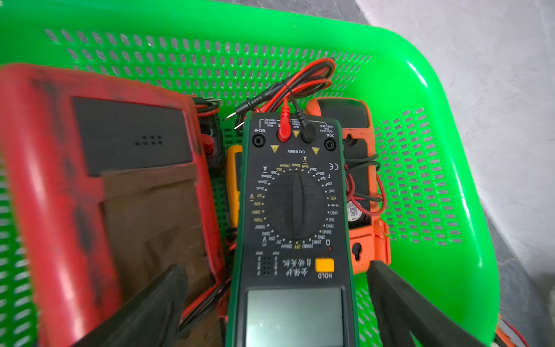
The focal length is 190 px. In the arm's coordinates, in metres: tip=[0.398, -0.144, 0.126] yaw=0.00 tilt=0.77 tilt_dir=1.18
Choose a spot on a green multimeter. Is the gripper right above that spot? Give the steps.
Green multimeter: at (295, 204)
Going straight down, the gripper lands at: (258, 260)
Error right in the picture ≈ 0.023 m
Error up in the picture ≈ 0.034 m
Picture right, in the arm's axes = (cos(yaw), sin(yaw)) = (cos(0.00), sin(0.00)) = (1.000, 0.000)
Picture up, in the arm's axes = (-sin(yaw), cos(yaw)) = (0.000, 1.000)
Move = error right × picture right + error up × picture up = 0.023 × (1.000, 0.000) + 0.034 × (0.000, 1.000) = (0.023, 0.034) m
Goal = tip + move = (0.398, -0.144) + (0.023, 0.034) = (0.421, -0.110) m
Distance to move = √(0.023² + 0.034²) = 0.041 m
Lined up (within 0.02 m)? 0.041 ≥ 0.02, so no
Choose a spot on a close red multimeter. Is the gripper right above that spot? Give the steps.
Close red multimeter: at (53, 186)
Going straight down, the gripper lands at: (258, 260)
Error right in the picture ≈ -0.093 m
Error up in the picture ≈ 0.038 m
Picture right, in the arm's axes = (cos(yaw), sin(yaw)) = (cos(0.00), sin(0.00)) = (1.000, 0.000)
Picture up, in the arm's axes = (-sin(yaw), cos(yaw)) = (0.000, 1.000)
Move = error right × picture right + error up × picture up = -0.093 × (1.000, 0.000) + 0.038 × (0.000, 1.000) = (-0.093, 0.038) m
Goal = tip + move = (0.398, -0.144) + (-0.093, 0.038) = (0.305, -0.106) m
Distance to move = √((-0.093)² + 0.038²) = 0.100 m
Lined up (within 0.02 m)? 0.100 ≥ 0.02, so no
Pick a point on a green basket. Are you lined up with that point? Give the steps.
Green basket: at (435, 99)
Going straight down, the gripper lands at: (258, 260)
Error right in the picture ≈ 0.172 m
Error up in the picture ≈ 0.131 m
Picture right, in the arm's axes = (cos(yaw), sin(yaw)) = (cos(0.00), sin(0.00)) = (1.000, 0.000)
Picture up, in the arm's axes = (-sin(yaw), cos(yaw)) = (0.000, 1.000)
Move = error right × picture right + error up × picture up = 0.172 × (1.000, 0.000) + 0.131 × (0.000, 1.000) = (0.172, 0.131) m
Goal = tip + move = (0.398, -0.144) + (0.172, 0.131) = (0.570, -0.013) m
Distance to move = √(0.172² + 0.131²) = 0.216 m
Lined up (within 0.02 m)? 0.216 ≥ 0.02, so no
